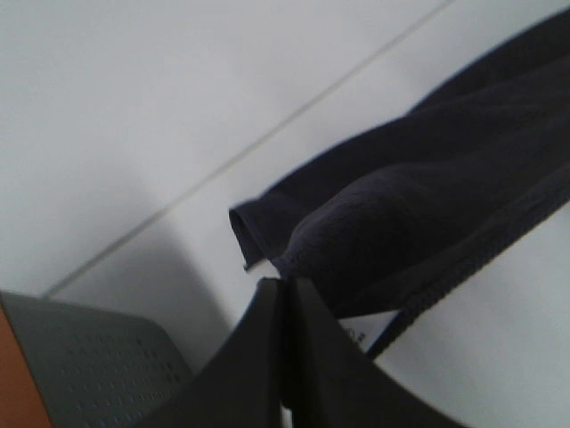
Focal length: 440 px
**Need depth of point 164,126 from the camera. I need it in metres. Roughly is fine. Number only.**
0.45

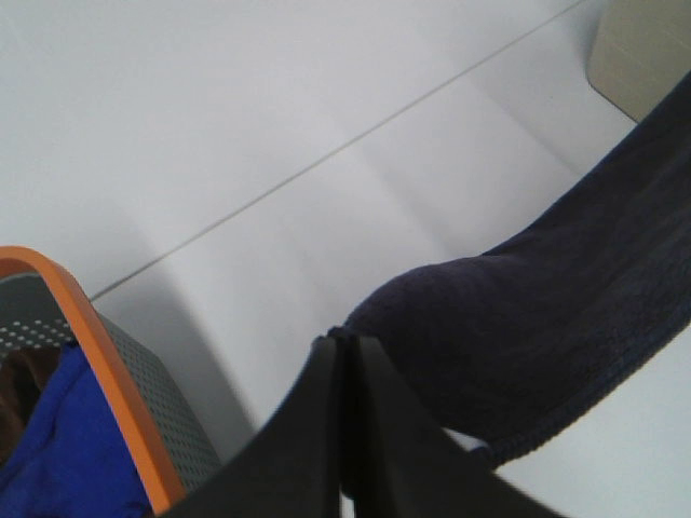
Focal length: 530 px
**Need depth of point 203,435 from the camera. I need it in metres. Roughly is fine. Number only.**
0.46

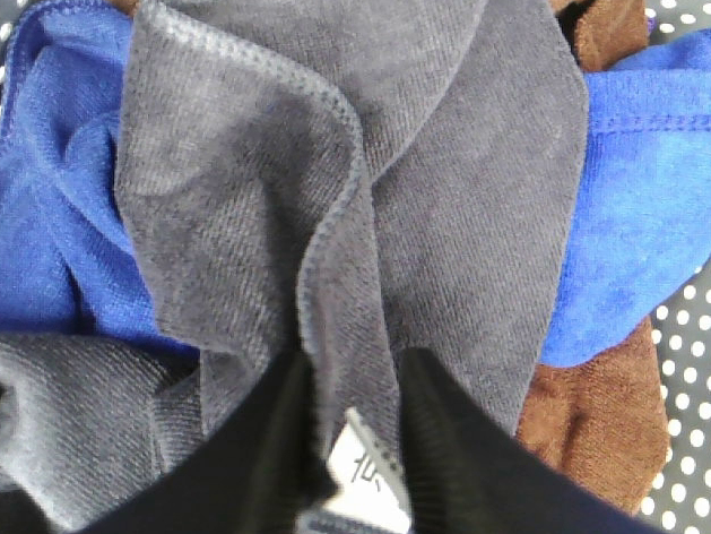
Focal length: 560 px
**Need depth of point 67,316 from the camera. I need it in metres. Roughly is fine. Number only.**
0.17

